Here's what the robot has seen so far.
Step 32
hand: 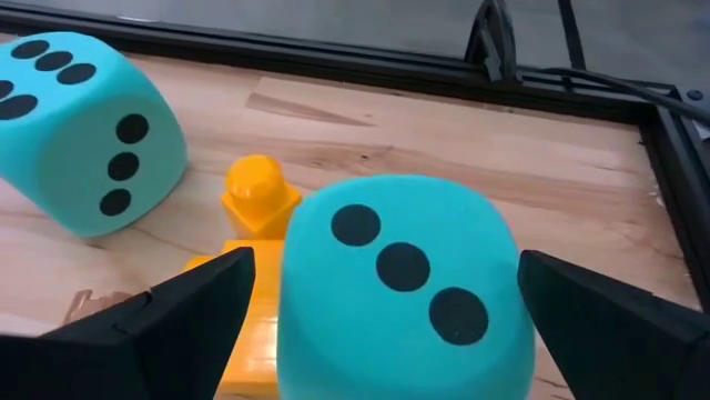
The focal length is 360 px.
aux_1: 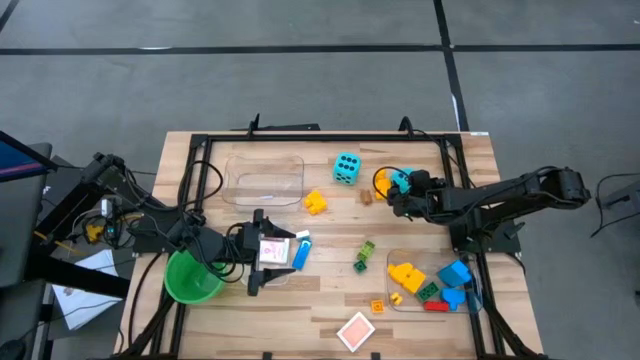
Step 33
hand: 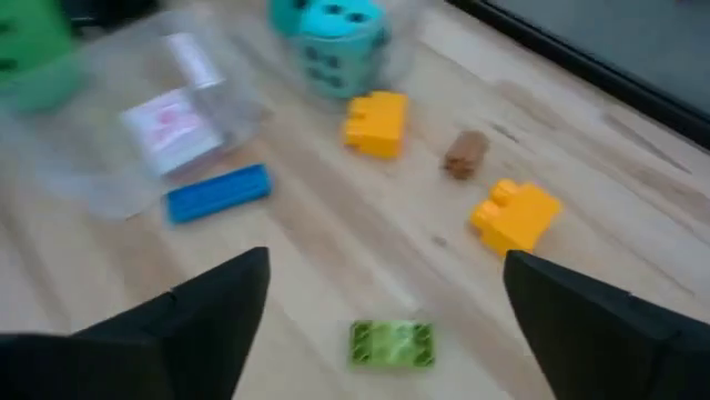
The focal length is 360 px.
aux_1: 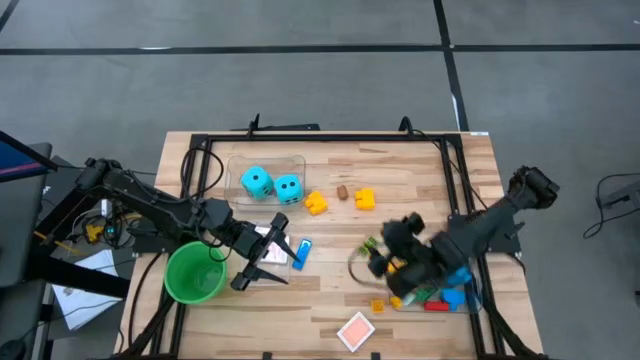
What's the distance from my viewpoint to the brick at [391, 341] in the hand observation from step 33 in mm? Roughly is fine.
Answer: 271 millimetres
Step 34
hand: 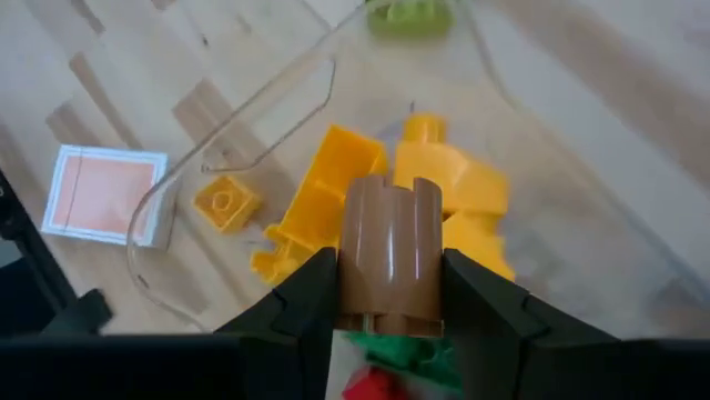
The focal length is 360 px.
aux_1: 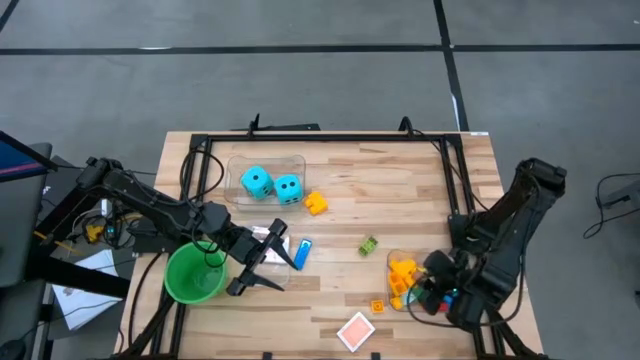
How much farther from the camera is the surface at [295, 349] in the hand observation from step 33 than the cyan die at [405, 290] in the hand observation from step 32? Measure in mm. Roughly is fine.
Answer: 181 millimetres
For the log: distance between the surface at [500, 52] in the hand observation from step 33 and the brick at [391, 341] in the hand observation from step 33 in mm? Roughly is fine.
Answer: 402 millimetres
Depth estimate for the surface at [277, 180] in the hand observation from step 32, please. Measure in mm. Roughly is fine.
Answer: 172 millimetres
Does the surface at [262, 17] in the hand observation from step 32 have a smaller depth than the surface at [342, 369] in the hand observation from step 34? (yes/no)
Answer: No
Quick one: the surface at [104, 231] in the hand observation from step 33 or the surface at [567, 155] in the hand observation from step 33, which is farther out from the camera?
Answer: The surface at [567, 155] in the hand observation from step 33
